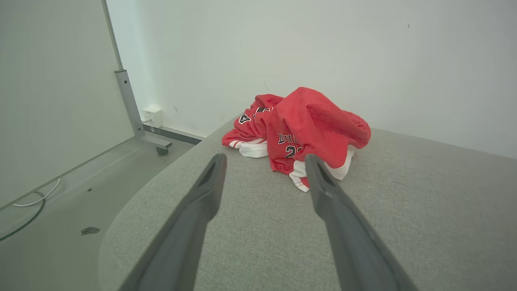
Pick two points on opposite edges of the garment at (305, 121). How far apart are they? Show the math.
Actual span ≈ 13.6 cm
Edge pixels: (277, 170), (322, 94)
Span in the image = √((322 - 277)² + (170 - 94)²) = 88 px
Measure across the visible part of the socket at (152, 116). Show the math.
Actual span ≈ 10.7 cm
Edge pixels: (151, 106), (154, 127)
Span in the image = √((154 - 151)² + (127 - 106)²) = 21 px
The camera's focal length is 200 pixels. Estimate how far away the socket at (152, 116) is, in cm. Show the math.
Distance from the camera = focal length × actual span / span in the image = 200 × 10.7 / 21 = 101.9 cm
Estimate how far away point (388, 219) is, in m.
0.248
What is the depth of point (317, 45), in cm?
61.7
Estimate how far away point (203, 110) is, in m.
0.905
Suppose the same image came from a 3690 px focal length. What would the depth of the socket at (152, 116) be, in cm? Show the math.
Distance from the camera = focal length × actual span / span in the image = 3690 × 10.7 / 21 = 1880.1 cm
